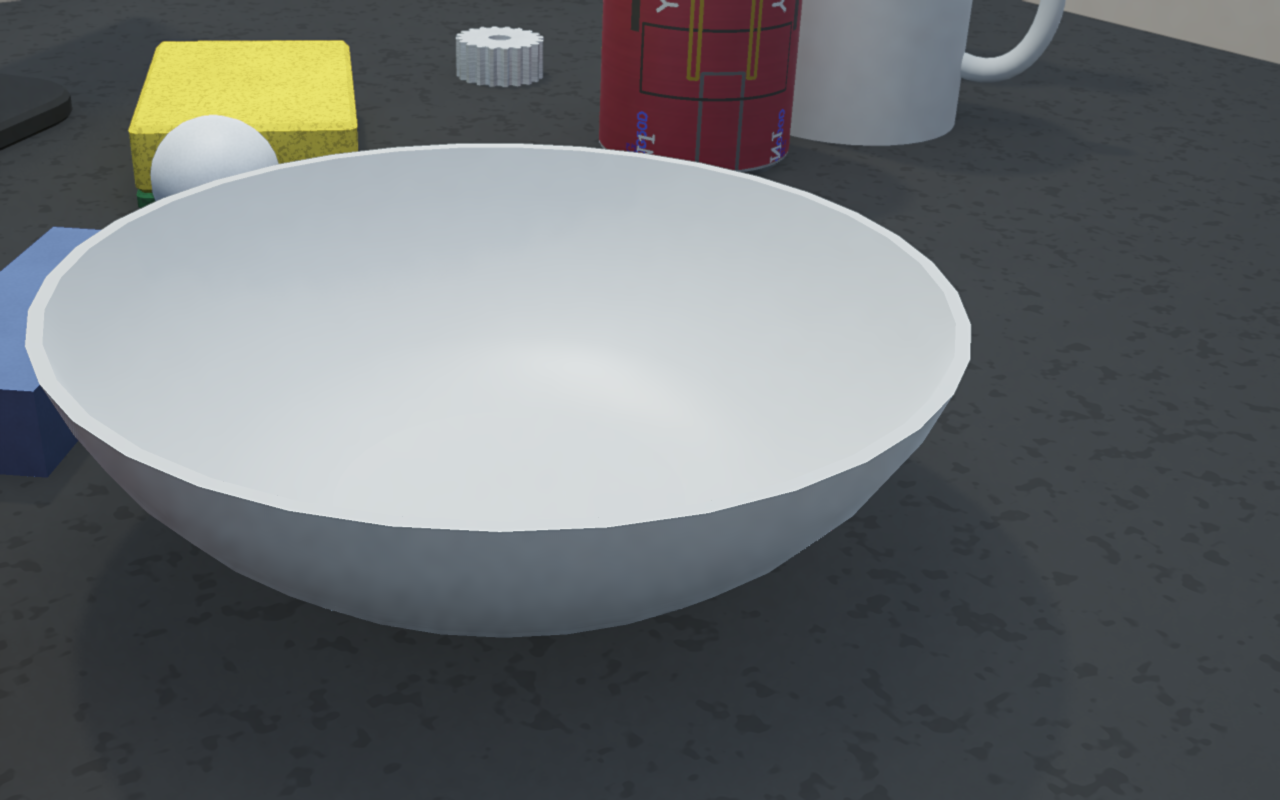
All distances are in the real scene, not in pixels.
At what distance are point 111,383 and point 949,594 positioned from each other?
0.599 feet

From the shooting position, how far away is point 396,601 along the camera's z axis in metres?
0.246

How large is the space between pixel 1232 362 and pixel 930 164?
0.592ft

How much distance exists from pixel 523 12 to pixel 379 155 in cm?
41.2

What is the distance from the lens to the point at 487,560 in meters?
0.232

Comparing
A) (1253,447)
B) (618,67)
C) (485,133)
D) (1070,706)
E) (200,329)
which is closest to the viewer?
(1070,706)

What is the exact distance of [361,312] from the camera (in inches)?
14.86

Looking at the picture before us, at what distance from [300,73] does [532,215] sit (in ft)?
0.630

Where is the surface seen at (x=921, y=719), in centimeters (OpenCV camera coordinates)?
(5.3, 6.0, 27.7)

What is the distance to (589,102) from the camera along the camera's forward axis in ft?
2.065

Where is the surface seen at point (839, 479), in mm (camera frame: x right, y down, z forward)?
(34, 13, 248)

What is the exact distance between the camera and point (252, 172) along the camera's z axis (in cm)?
36.7

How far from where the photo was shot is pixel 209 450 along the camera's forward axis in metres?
0.323

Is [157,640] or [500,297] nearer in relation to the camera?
[157,640]

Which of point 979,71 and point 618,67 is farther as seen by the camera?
point 979,71

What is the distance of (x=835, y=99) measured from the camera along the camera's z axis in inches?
23.03

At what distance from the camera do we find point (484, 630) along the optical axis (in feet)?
0.851

